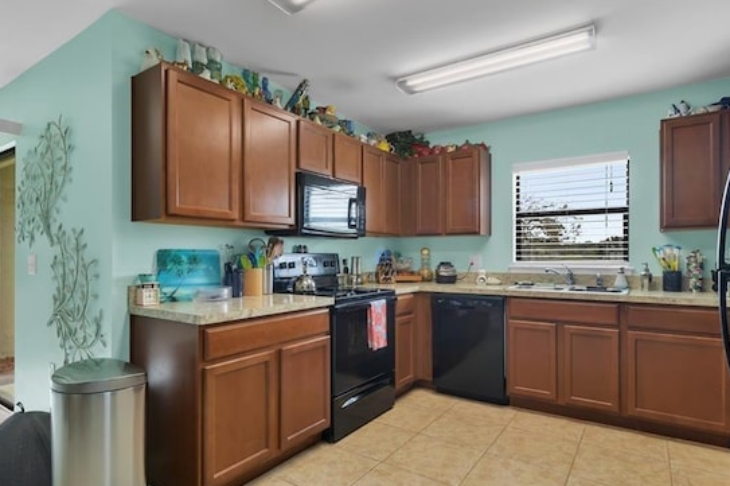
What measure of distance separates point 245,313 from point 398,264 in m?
2.65

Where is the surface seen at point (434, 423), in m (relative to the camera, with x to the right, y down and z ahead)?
(0.51, 1.32, 2.98)

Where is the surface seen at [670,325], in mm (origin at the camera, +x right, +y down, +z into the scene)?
(2044, 551, 2724)

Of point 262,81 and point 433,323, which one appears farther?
point 433,323

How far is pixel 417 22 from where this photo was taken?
239 cm

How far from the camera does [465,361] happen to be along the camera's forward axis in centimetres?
348

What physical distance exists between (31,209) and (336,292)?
2.20 meters

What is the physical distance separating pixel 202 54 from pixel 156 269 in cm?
132

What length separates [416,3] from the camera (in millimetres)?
2218

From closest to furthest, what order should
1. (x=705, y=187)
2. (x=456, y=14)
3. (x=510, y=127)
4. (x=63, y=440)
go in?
(x=63, y=440) → (x=456, y=14) → (x=705, y=187) → (x=510, y=127)

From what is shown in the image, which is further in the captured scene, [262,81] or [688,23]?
[262,81]

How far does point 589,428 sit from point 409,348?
4.79 feet

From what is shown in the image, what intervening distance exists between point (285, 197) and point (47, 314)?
1722 millimetres

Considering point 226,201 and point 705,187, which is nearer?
point 226,201

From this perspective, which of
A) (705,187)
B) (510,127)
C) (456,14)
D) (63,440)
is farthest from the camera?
(510,127)

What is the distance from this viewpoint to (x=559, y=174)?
12.5ft

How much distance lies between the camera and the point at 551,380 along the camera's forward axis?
3117 mm

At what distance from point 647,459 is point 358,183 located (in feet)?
9.23

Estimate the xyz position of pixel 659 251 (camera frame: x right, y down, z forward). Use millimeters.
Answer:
(2360, 67, 3272)

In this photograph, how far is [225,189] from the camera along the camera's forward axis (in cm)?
246

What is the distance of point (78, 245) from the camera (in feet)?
8.03

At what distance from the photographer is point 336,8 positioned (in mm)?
2256

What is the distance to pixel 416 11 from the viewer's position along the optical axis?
2.29 meters
